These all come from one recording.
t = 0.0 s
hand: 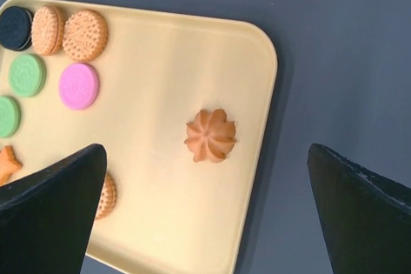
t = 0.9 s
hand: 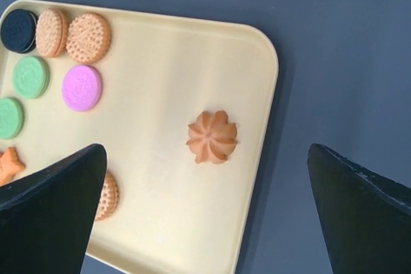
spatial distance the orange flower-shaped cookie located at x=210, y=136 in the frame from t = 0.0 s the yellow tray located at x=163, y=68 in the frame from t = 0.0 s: 7.5 centimeters
